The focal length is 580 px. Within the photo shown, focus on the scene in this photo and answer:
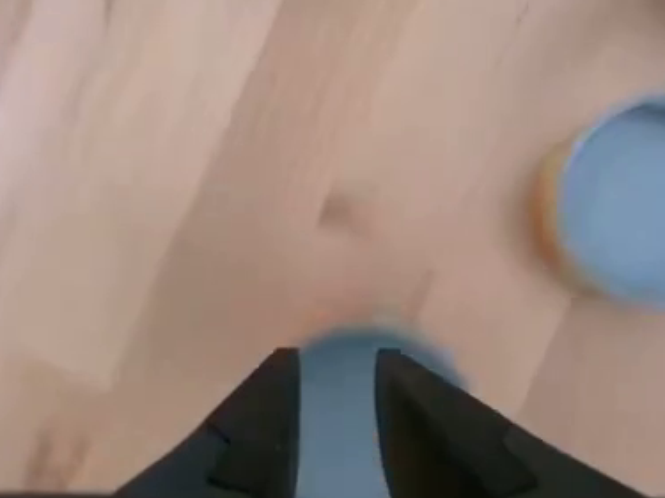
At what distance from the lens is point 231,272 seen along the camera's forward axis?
21.5 centimetres

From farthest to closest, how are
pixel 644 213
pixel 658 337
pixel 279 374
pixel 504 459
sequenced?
pixel 658 337 > pixel 644 213 > pixel 279 374 > pixel 504 459

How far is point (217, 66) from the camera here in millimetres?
217

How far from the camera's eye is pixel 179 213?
0.711 feet

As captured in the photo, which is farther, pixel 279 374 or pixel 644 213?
pixel 644 213

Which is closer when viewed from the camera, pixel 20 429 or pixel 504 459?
pixel 504 459

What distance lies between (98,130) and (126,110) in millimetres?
14

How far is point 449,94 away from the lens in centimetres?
21.3

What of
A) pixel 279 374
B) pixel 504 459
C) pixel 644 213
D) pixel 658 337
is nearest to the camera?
pixel 504 459

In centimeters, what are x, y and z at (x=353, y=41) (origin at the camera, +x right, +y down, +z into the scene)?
(0.7, -7.5, 21.5)

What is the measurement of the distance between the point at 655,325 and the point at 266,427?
0.185 m

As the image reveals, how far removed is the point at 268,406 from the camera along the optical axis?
0.246 ft

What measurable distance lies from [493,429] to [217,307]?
15.8cm

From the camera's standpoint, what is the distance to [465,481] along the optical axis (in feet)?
0.204

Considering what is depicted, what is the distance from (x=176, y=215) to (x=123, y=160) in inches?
1.19

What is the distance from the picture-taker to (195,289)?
21.6cm

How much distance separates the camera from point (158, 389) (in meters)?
0.216

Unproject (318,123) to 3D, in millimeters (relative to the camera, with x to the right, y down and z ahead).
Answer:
(-6, -46, 215)

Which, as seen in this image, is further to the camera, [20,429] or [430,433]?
[20,429]

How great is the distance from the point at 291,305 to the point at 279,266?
0.050 feet

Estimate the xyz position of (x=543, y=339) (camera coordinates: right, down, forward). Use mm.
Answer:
(75, 33, 210)

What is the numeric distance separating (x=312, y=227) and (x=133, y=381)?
0.301ft

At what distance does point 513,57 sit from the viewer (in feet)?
0.696
